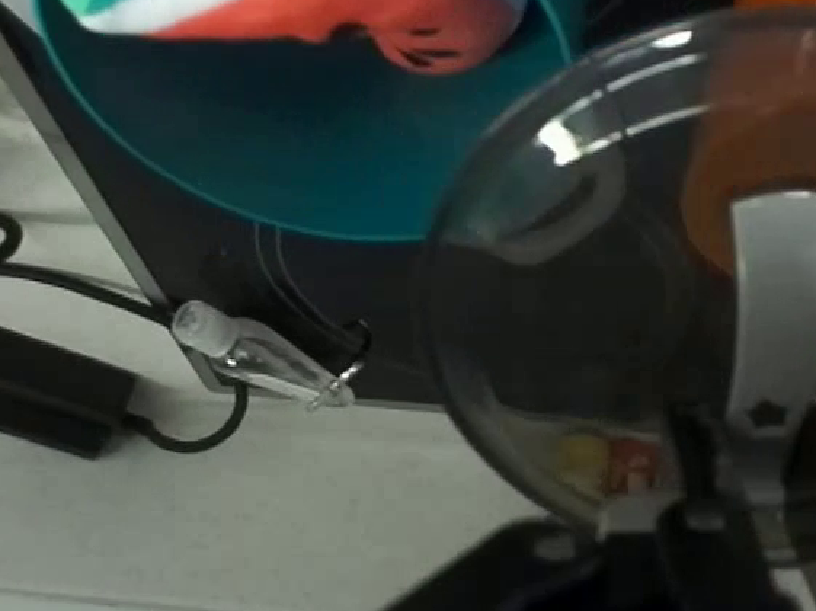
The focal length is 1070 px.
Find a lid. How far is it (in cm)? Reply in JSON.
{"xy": [789, 214], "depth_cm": 14.0}
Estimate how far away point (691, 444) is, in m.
0.150
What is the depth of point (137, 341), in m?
0.515
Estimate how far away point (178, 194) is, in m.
0.400
